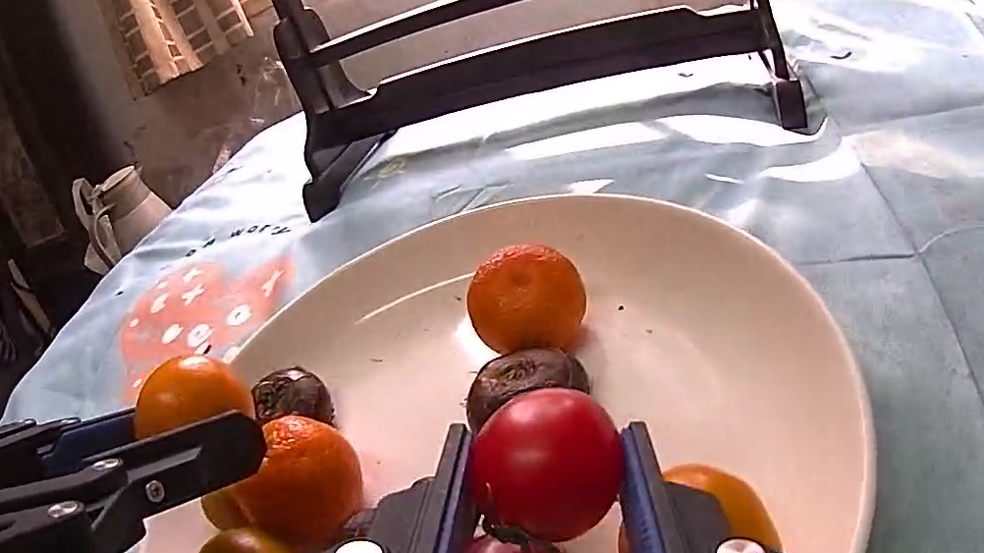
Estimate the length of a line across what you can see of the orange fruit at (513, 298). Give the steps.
Actual span ≈ 4.5 cm
Opposite edges: (465, 302), (585, 294)
Span in the image = sqrt((585 - 465)^2 + (302 - 294)^2) = 120 px
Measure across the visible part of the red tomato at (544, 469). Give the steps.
Actual span ≈ 2.8 cm
Opposite edges: (522, 530), (574, 390)
Span in the image = sqrt((574 - 522)^2 + (530 - 390)^2) = 149 px
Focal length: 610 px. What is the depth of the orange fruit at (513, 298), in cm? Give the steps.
Depth = focal length * actual span / span in the image = 610 * 4.5 / 120 = 22.9 cm
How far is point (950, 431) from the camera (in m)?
0.151
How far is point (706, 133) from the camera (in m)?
0.347
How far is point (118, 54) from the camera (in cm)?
95.7
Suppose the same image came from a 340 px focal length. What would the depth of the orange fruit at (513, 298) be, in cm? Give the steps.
Depth = focal length * actual span / span in the image = 340 * 4.5 / 120 = 12.8 cm
